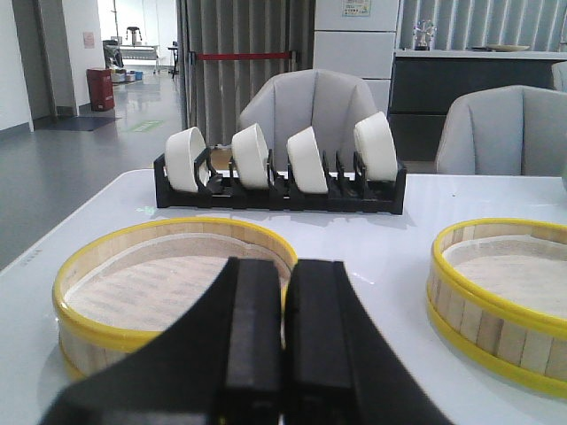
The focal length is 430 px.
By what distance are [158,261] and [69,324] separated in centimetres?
16.0

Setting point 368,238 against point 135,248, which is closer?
point 135,248

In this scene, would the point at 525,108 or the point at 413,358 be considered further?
the point at 525,108

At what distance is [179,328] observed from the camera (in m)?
0.082

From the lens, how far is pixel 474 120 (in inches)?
41.29

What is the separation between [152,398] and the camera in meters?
0.063

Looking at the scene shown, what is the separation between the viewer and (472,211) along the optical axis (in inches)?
28.51

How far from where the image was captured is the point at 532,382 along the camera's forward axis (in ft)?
1.151

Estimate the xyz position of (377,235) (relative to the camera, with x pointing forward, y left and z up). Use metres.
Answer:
(0.630, -0.136, -0.061)

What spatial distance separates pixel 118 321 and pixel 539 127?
3.437 feet

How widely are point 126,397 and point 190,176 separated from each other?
64.7 cm

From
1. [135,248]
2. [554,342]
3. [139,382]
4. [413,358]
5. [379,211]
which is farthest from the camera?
[379,211]

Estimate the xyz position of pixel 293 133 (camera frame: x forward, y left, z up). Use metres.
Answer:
(1.543, -0.034, 0.212)

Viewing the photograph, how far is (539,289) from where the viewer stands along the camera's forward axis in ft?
1.448

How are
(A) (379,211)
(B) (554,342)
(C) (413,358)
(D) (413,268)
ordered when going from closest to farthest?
1. (B) (554,342)
2. (C) (413,358)
3. (D) (413,268)
4. (A) (379,211)

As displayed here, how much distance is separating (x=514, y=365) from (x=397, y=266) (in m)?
0.200

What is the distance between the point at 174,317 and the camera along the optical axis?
1.330 feet

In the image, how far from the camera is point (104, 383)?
0.065 metres

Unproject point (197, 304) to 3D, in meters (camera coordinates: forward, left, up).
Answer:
(0.091, 0.018, -0.023)

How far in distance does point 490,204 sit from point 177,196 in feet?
1.742

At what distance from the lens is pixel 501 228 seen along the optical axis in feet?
1.704

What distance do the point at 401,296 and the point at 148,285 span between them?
0.896ft

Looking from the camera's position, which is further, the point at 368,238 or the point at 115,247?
the point at 368,238
